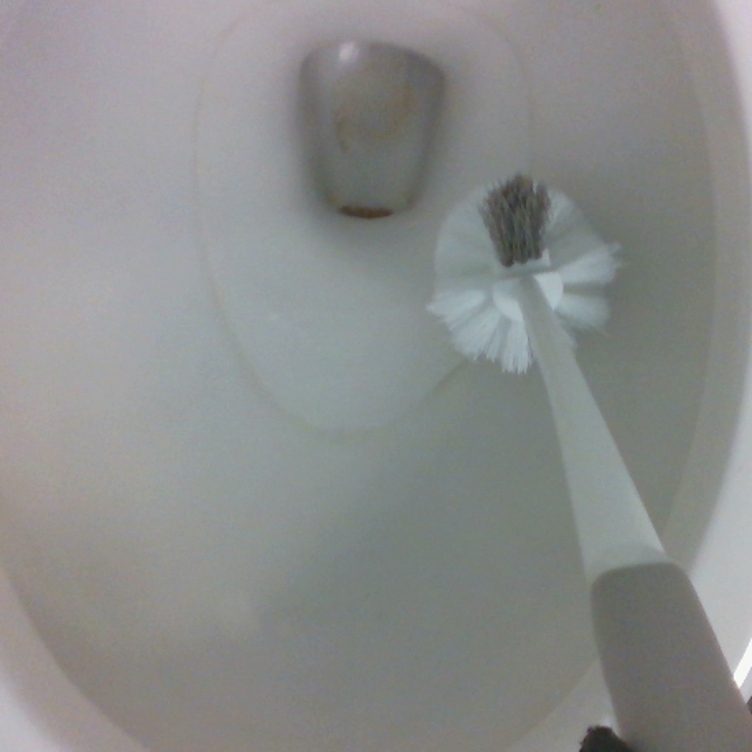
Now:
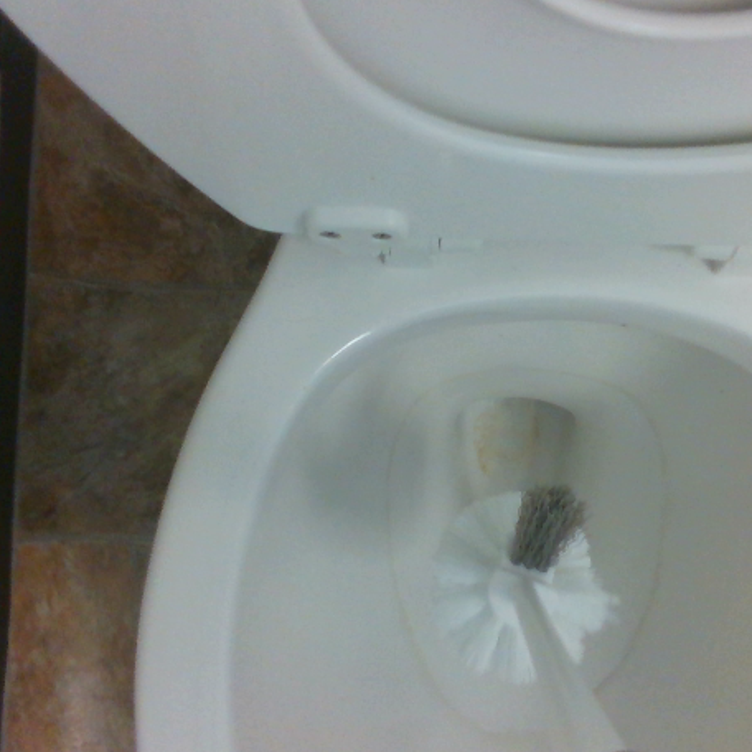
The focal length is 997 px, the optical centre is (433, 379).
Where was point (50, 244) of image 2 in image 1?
out of view
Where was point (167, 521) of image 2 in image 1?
out of view
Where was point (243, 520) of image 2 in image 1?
out of view
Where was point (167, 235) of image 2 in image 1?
out of view
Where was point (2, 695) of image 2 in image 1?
out of view
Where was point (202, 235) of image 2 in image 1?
out of view
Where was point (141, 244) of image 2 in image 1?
out of view
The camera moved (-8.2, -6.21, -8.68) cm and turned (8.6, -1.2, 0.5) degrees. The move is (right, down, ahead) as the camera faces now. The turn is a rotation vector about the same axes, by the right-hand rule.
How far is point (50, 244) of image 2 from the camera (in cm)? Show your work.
Same point in image 1: out of view, so can't triangulate
Depth ≈ 78.1 cm
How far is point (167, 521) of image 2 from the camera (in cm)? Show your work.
Same point in image 1: out of view, so can't triangulate
Depth ≈ 40.8 cm
